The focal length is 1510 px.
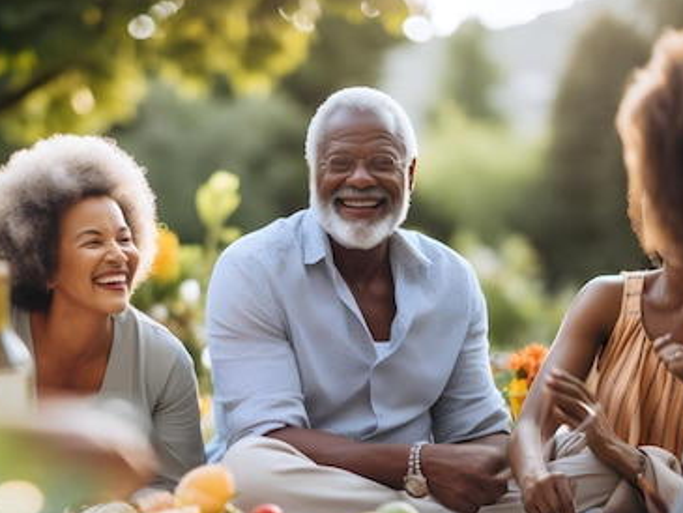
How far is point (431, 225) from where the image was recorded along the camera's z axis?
113ft

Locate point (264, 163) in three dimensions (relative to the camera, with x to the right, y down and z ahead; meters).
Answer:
(-1.62, -1.95, 31.78)

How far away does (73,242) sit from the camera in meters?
4.78

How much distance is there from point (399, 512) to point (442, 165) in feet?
107

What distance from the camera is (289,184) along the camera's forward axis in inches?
1218

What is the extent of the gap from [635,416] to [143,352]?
1.59 meters

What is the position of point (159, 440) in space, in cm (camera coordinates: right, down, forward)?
(-59, 59, 485)

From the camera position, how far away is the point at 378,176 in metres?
5.30

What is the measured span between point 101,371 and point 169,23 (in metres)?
8.02

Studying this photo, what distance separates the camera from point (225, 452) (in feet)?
17.0

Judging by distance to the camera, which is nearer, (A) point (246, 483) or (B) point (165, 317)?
(A) point (246, 483)

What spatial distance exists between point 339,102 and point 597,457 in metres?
1.58

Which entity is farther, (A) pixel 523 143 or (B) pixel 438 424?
(A) pixel 523 143

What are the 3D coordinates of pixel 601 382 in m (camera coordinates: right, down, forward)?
(0.84, 0.41, 4.95)

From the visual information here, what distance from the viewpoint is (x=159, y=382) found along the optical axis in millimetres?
4875

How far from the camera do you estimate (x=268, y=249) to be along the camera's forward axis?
5.36 metres

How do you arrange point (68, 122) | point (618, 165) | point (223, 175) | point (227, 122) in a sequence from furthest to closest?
point (227, 122), point (618, 165), point (68, 122), point (223, 175)

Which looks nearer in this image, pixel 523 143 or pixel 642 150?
pixel 642 150

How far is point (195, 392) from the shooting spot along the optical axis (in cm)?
495

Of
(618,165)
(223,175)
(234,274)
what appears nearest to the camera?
(234,274)

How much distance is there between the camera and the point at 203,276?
8917 millimetres

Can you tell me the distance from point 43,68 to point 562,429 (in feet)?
26.7

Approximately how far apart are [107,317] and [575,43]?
2450cm
